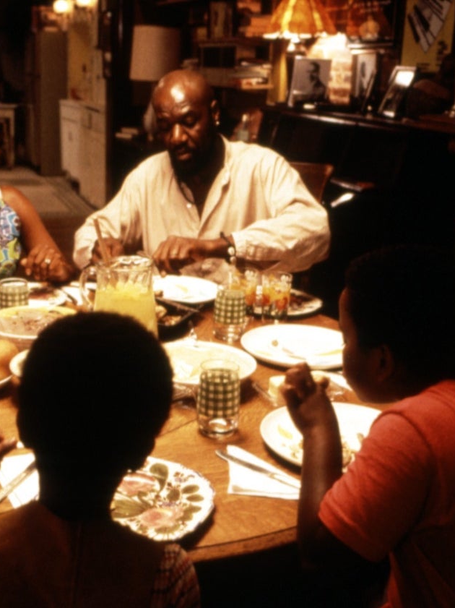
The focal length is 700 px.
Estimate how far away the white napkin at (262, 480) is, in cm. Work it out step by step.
Edges: (228, 473), (299, 480)
Real size across the view ~ 12.9 cm
Size in pixels = sqrt((299 - 228)**2 + (480 - 473)**2) = 71 px
Depth = focal length * real size / size in pixels = 700 * 12.9 / 71 = 127.2 cm
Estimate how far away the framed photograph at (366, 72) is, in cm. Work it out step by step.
Edges: (364, 50), (360, 101)
Real size across the view ~ 31.6 cm
Size in pixels = sqrt((364 - 360)**2 + (101 - 50)**2) = 51 px
Depth = focal length * real size / size in pixels = 700 * 31.6 / 51 = 433.7 cm
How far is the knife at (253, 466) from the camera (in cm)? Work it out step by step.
Edges: (217, 449), (300, 484)
Real size across the view ~ 16.8 cm
Size in pixels = sqrt((300 - 217)**2 + (484 - 449)**2) = 90 px
Depth = focal length * real size / size in pixels = 700 * 16.8 / 90 = 130.7 cm
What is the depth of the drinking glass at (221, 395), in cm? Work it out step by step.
Edges: (219, 361), (216, 439)
Real size across the view ~ 16.0 cm
Size in pixels = sqrt((219 - 216)**2 + (439 - 361)**2) = 78 px
Depth = focal length * real size / size in pixels = 700 * 16.0 / 78 = 143.6 cm
